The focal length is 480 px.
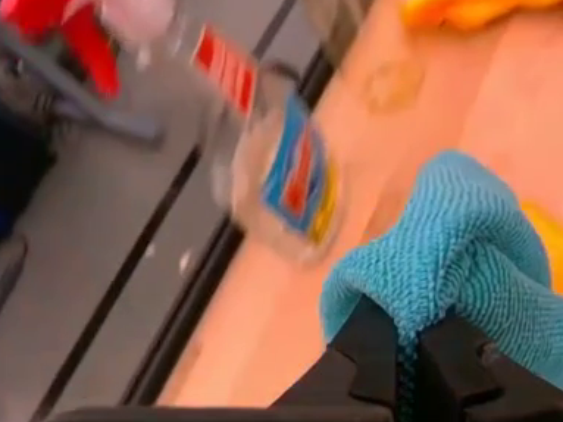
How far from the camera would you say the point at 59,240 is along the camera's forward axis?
2107mm

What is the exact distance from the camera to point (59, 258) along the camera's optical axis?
2.048 metres

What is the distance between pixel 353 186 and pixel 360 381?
362mm

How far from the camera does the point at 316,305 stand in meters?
0.377

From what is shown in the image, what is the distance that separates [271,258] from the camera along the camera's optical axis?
0.419m

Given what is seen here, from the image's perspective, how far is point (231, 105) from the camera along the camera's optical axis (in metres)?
0.292

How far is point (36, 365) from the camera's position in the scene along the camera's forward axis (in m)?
1.823

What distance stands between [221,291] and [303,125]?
0.170m

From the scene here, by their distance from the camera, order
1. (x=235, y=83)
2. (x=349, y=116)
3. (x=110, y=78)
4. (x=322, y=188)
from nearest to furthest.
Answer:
(x=110, y=78) → (x=235, y=83) → (x=322, y=188) → (x=349, y=116)

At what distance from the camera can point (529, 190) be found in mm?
338

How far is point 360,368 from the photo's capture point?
0.216 feet

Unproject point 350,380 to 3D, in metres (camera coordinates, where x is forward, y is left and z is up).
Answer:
(0.063, -0.009, -0.023)

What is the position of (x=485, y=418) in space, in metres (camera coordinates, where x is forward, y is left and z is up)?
(0.050, -0.023, -0.024)

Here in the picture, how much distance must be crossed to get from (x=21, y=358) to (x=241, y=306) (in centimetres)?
179.3

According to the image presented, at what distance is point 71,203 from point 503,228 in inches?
90.22

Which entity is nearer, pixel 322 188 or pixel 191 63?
pixel 191 63

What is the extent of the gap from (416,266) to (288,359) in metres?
0.293

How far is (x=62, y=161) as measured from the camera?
94.67 inches

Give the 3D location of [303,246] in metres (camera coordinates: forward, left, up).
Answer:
(0.375, -0.018, -0.028)

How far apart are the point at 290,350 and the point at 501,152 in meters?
0.231

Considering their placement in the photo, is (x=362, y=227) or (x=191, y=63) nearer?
(x=191, y=63)

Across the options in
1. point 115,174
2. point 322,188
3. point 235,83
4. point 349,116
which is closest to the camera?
point 235,83
